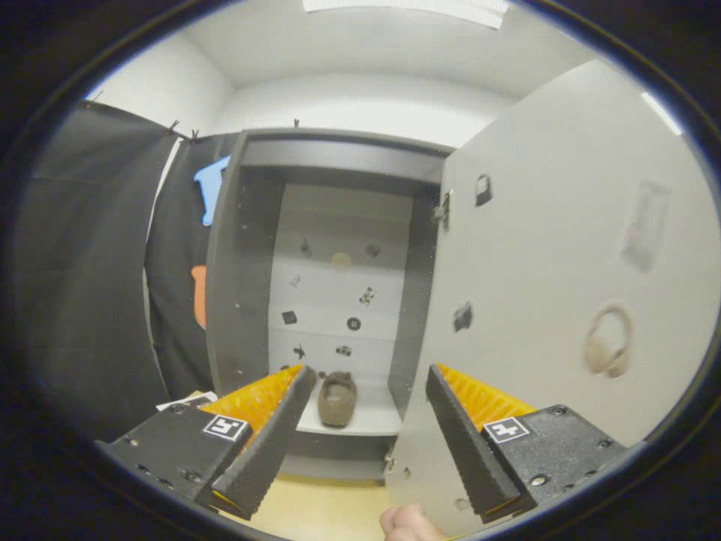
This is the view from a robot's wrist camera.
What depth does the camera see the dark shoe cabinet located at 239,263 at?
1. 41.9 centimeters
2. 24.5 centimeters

1. 41.9 centimeters

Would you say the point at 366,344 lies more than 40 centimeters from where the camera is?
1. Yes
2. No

1. Yes

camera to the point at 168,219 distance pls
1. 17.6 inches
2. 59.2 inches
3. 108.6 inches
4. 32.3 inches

4. 32.3 inches

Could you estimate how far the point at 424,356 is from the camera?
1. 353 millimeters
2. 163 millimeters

1. 353 millimeters

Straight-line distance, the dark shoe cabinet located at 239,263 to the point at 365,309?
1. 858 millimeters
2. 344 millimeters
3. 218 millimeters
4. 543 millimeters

2. 344 millimeters

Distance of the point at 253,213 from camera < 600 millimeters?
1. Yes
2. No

1. Yes

